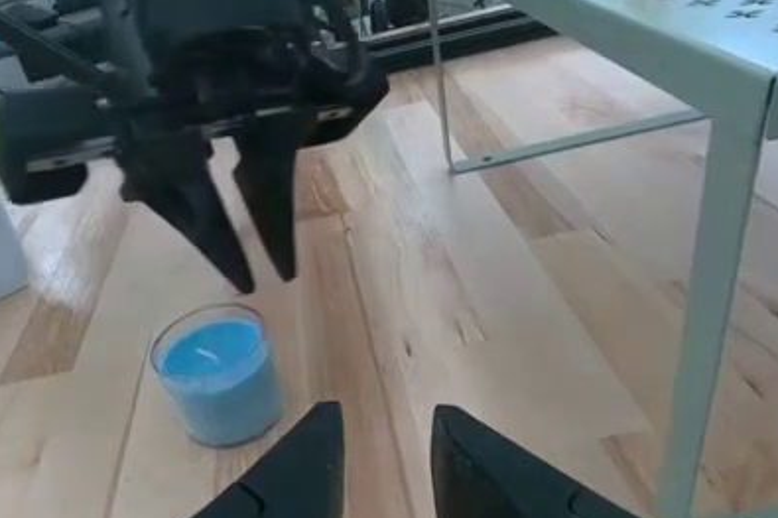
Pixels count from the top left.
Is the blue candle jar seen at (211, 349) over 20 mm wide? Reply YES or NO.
YES
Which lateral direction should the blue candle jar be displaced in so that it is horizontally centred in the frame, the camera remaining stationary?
Right
